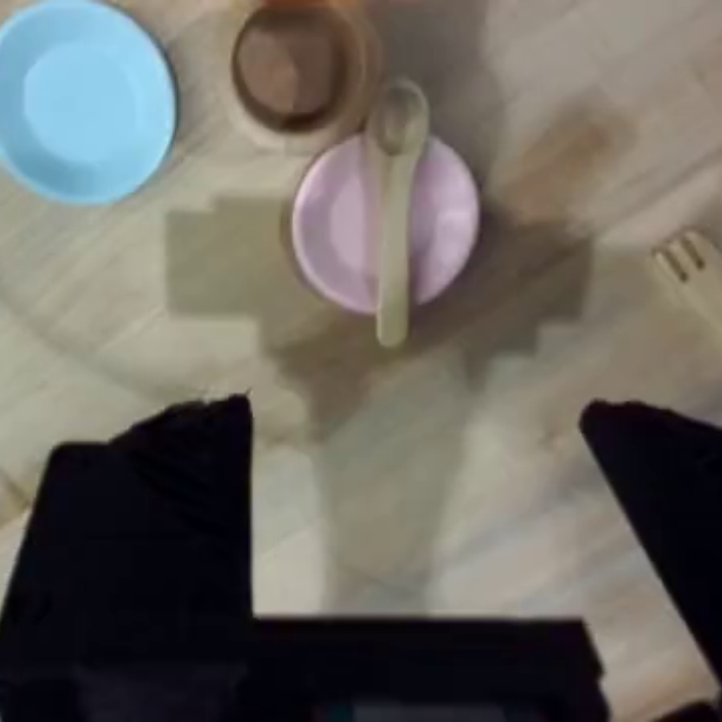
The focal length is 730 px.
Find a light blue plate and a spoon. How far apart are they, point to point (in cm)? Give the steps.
Light blue plate: pixel (75, 91), depth ≈ 29.9 cm
Spoon: pixel (402, 113), depth ≈ 29.1 cm
Offset across the image ≈ 13.3 cm
Depth offset = 29.9 - 29.1 = 0.8 cm
Total distance = √(offset across the image² + depth offset²) = √(13.3² + 0.8²) = 13.3 cm
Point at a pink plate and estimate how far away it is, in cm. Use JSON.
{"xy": [337, 207], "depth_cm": 31.5}
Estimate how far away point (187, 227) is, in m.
0.323
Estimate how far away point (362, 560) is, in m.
0.384
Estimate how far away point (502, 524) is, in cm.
37.6
